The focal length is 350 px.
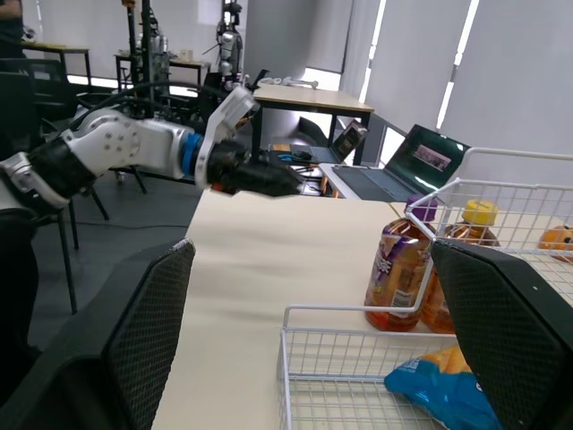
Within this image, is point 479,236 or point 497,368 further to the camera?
point 479,236

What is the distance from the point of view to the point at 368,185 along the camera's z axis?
1.192 meters

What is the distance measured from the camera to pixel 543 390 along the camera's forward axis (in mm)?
61

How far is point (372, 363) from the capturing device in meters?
0.355

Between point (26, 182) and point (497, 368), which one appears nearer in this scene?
point (497, 368)

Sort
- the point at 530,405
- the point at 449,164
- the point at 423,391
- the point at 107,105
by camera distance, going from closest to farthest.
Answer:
the point at 530,405 < the point at 423,391 < the point at 107,105 < the point at 449,164

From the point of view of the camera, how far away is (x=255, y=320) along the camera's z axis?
40.3cm

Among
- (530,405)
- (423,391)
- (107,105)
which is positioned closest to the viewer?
(530,405)

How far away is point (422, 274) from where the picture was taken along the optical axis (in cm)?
37.5

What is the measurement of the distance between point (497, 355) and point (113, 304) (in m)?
0.077

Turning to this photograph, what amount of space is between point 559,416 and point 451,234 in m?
0.344

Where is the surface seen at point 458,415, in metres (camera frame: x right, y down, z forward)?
(0.132, 0.152, 0.267)

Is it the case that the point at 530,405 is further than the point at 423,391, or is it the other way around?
the point at 423,391

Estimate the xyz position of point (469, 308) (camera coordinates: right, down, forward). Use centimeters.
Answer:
(4.3, 2.2, 8.2)

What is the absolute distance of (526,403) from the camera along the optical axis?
64 millimetres

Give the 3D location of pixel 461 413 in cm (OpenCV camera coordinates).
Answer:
(13.3, 15.0, 26.5)

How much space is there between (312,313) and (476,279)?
1.162ft

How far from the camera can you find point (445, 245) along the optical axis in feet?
0.313

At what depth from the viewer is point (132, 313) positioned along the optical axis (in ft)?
0.206

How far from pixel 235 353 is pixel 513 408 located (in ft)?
1.057

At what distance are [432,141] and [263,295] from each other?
3.282 feet

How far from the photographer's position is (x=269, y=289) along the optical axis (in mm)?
452

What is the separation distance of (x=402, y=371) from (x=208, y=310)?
220mm
